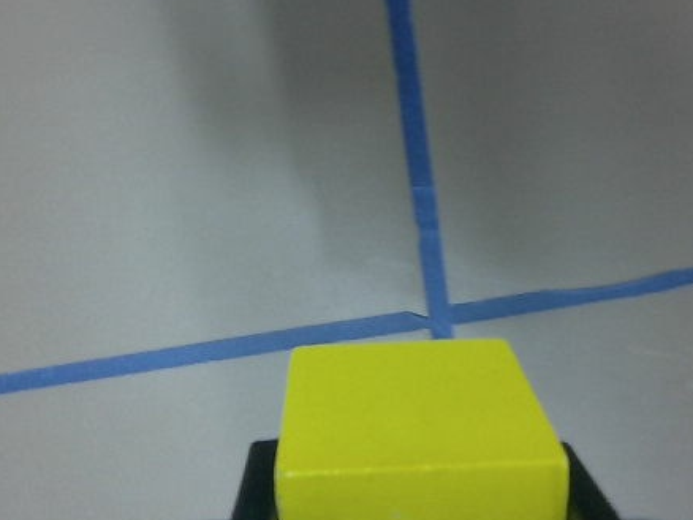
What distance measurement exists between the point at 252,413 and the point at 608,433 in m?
0.166

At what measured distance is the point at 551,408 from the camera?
34.3 centimetres

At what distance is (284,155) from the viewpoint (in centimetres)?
30.6

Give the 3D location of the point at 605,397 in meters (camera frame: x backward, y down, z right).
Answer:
(-0.341, 0.063, 0.119)

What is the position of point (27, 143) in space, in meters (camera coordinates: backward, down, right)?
(-0.304, -0.049, -0.133)

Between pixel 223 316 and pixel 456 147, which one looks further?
pixel 223 316

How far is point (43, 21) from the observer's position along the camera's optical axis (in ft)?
0.948

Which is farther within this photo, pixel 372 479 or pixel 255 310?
pixel 255 310

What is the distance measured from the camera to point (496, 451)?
0.424 feet

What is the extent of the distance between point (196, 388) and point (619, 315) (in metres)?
0.193

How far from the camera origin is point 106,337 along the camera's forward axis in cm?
33.2

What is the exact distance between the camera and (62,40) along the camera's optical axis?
29.1 centimetres

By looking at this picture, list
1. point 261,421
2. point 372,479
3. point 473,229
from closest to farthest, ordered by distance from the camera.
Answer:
1. point 372,479
2. point 473,229
3. point 261,421

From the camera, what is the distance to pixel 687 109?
29.9 cm

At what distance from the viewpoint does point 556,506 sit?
5.09 inches

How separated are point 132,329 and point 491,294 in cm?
16.0

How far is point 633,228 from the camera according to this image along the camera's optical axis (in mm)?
315

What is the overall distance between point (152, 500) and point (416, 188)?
195 millimetres

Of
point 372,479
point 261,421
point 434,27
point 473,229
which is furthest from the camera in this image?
point 261,421

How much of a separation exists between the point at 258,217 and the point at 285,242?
1.6 cm

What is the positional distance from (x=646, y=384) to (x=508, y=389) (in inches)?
8.70

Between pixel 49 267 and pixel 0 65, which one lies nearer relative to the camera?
pixel 0 65

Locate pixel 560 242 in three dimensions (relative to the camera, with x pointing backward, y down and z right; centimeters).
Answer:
(-31.7, -0.8, 9.3)
